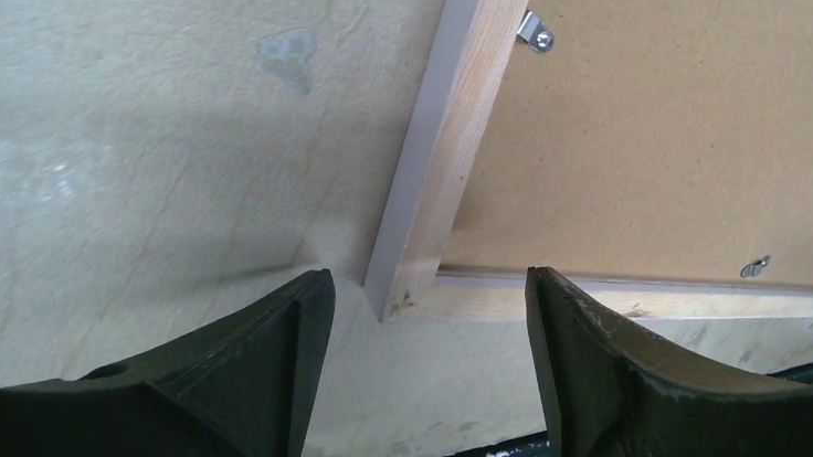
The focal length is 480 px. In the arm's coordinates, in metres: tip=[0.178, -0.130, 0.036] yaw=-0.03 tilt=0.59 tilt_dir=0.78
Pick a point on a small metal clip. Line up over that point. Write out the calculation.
Small metal clip: pixel (535, 32)
Going straight down, the gripper lands at: (417, 259)
Error right in the picture ≈ 0.047 m
Error up in the picture ≈ 0.069 m
Picture right, in the arm's axes = (cos(yaw), sin(yaw)) = (cos(-0.03), sin(-0.03)) = (1.000, -0.030)
Picture up, in the arm's axes = (-sin(yaw), cos(yaw)) = (0.030, 1.000)
Move = error right × picture right + error up × picture up = 0.047 × (1.000, -0.030) + 0.069 × (0.030, 1.000) = (0.049, 0.068) m
Goal = tip + move = (0.178, -0.130) + (0.049, 0.068) = (0.227, -0.062) m
Length of the move = √(0.049² + 0.068²) = 0.084 m
Lined up before the move (within 0.02 m)? 0.084 ≥ 0.02, so no
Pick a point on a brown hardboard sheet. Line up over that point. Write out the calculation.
Brown hardboard sheet: pixel (694, 141)
Going straight down, the gripper lands at: (417, 259)
Error right in the picture ≈ 0.137 m
Error up in the picture ≈ 0.021 m
Picture right, in the arm's axes = (cos(yaw), sin(yaw)) = (cos(-0.03), sin(-0.03)) = (1.000, -0.030)
Picture up, in the arm's axes = (-sin(yaw), cos(yaw)) = (0.030, 1.000)
Move = error right × picture right + error up × picture up = 0.137 × (1.000, -0.030) + 0.021 × (0.030, 1.000) = (0.138, 0.017) m
Goal = tip + move = (0.178, -0.130) + (0.138, 0.017) = (0.316, -0.113) m
Length of the move = √(0.138² + 0.017²) = 0.139 m
Lined up before the move (within 0.02 m)? 0.139 ≥ 0.02, so no
